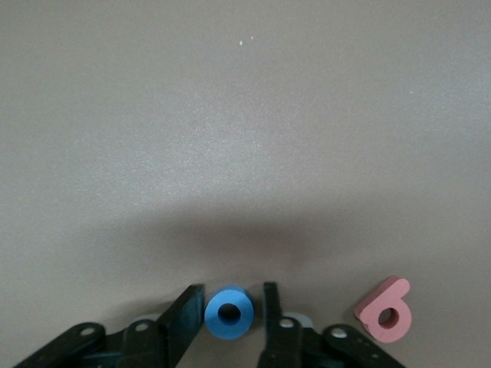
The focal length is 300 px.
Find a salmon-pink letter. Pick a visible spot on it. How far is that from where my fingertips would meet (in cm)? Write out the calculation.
Where the fingertips would meet: pixel (229, 299), depth ≈ 16.4 cm
Salmon-pink letter: pixel (385, 310), depth ≈ 16.1 cm
Forward = object depth - fingertip depth = 16.1 - 16.4 = -0.3 cm
Right of the fingertips ≈ 8.5 cm
Down from the fingertips ≈ 0.5 cm
Straight-line distance = sqrt(forward^2 + right^2 + down^2) = sqrt((-0.3)^2 + 8.5^2 + 0.5^2) = 8.5 cm
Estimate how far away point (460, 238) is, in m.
0.166
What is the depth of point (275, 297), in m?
0.142
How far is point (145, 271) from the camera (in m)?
0.152
